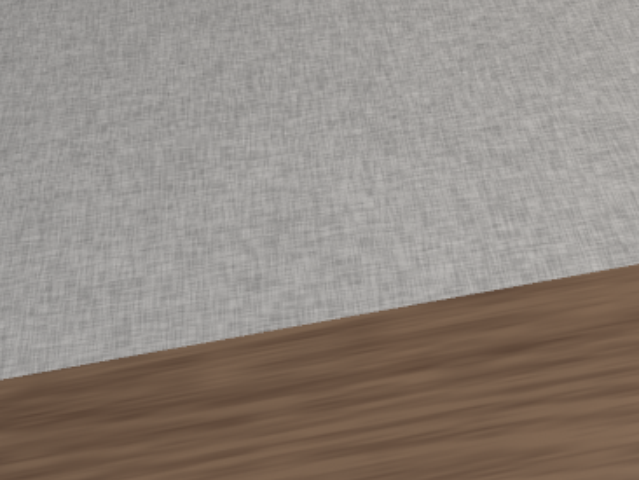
What's the z-distance of the spot at (262, 34) from the camera? Give it in mm. No need to be exact. Answer: ~557 mm
From where this photo was taken, how far away is the spot at (224, 178)? Give it in mm. No need to be exact. Answer: ~478 mm
What depth does the camera see the spot at (549, 58) at? Give it in mm. No need to be exact. Answer: ~500 mm
